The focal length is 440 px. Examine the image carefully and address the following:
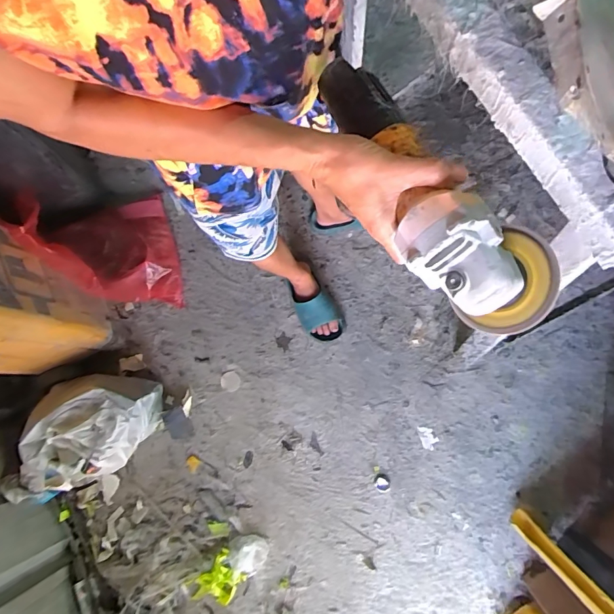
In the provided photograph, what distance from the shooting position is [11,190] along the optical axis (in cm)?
102.4

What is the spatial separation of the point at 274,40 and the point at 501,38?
30.1 cm

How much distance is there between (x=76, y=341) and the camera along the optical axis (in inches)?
44.39

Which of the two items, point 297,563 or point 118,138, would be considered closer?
point 118,138

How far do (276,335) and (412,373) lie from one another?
391 millimetres

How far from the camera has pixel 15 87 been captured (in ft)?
0.90

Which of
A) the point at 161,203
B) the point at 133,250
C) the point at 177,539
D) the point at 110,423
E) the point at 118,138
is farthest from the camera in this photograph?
the point at 161,203

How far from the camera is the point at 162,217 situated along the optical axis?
1.35 m

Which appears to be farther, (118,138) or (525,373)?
(525,373)

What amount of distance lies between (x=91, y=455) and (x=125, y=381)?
19.3 cm

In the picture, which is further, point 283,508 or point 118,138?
point 283,508

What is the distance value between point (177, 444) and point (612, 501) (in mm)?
1102

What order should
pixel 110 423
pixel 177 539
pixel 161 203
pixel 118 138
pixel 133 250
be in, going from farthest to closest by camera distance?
pixel 161 203, pixel 133 250, pixel 177 539, pixel 110 423, pixel 118 138

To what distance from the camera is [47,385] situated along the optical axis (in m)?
1.10

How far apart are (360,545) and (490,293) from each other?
98.1 centimetres

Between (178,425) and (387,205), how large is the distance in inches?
39.50

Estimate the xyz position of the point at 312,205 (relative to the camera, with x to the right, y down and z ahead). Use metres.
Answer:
(0.015, -0.309, 1.329)

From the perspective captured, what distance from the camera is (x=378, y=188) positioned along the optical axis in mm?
357

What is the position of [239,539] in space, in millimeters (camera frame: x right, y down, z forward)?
(-171, 588, 1105)

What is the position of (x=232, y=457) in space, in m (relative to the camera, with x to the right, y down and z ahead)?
(-0.198, 0.402, 1.165)

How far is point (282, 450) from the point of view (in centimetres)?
117.2

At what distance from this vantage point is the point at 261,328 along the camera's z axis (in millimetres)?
1254

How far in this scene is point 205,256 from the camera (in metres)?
1.31
